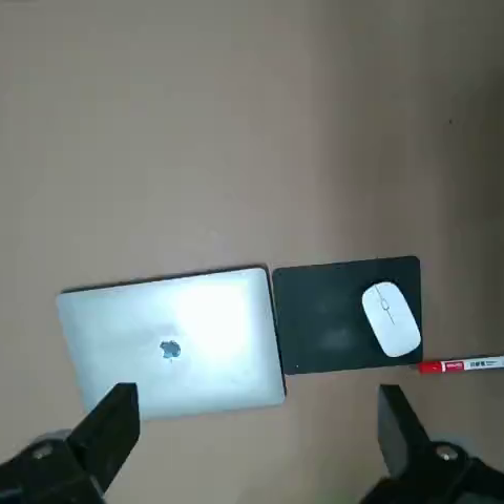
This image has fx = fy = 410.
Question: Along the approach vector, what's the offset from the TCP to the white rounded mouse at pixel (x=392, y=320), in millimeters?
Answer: Roughly 399 mm ahead of the tips.

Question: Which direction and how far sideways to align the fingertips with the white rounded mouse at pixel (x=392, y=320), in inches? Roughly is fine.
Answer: Looks like 6 in to the right.

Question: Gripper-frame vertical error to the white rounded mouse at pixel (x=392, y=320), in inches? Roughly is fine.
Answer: Move the gripper 3 in down.

